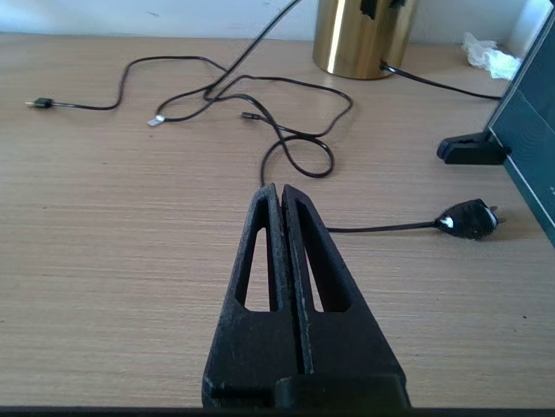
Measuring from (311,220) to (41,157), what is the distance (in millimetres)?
348

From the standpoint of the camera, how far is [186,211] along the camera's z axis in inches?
12.41

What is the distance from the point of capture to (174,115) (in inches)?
16.10

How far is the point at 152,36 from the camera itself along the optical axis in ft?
1.77

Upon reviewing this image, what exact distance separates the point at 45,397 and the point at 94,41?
489 mm

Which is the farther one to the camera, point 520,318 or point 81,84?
point 81,84

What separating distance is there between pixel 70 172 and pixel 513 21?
2.000ft

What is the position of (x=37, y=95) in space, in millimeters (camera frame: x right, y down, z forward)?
(-286, -134, 421)

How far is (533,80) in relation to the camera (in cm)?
35.1

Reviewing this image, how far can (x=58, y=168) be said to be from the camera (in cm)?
34.1

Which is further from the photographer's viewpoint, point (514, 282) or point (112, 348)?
point (514, 282)

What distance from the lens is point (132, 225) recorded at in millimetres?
300

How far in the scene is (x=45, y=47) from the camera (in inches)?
19.86

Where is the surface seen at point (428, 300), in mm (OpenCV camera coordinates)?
(108, 67, 276)

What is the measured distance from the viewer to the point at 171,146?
1.225 feet

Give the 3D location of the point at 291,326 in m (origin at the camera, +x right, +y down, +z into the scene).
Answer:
(0.003, 0.024, 0.077)

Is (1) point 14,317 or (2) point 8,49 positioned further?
(2) point 8,49

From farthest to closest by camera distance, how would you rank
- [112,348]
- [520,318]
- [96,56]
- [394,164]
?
[96,56] → [394,164] → [520,318] → [112,348]

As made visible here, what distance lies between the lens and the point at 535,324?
27.0 centimetres

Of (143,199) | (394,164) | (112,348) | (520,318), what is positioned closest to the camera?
(112,348)

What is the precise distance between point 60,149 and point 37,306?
17.8 cm

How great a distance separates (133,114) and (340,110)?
234mm

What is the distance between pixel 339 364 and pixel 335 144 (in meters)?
0.34
